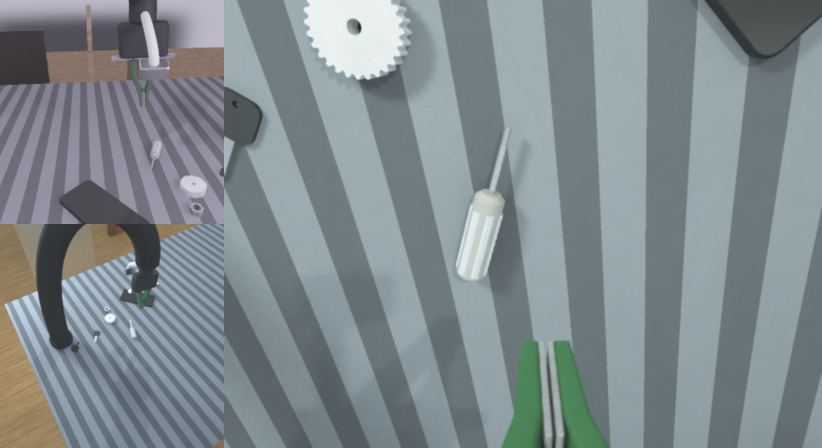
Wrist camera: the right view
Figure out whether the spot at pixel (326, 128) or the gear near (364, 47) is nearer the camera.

the gear near (364, 47)

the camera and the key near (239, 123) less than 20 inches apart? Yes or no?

yes

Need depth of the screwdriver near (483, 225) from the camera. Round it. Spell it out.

eight inches

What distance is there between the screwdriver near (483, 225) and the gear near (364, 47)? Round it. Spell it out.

four inches

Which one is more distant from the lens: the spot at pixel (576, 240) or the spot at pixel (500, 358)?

the spot at pixel (500, 358)

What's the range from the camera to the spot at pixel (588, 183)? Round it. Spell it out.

nine inches

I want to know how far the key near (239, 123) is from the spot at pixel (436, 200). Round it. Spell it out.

four inches

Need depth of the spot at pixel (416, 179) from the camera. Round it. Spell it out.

nine inches

